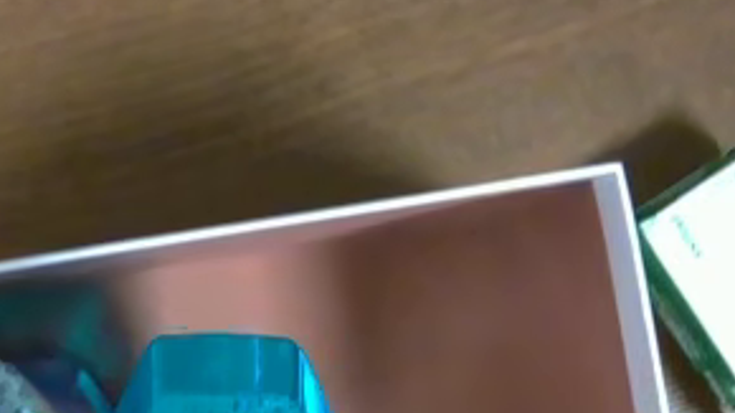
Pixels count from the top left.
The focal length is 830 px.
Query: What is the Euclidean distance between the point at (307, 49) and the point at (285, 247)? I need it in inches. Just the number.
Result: 2.7
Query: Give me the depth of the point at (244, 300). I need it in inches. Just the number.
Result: 10.9
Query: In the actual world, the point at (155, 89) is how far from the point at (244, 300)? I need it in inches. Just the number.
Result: 3.1
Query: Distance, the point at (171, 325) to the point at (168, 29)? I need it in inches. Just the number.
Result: 4.0
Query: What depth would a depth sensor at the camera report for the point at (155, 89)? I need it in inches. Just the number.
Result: 11.0
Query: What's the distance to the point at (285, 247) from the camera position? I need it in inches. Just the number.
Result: 11.0
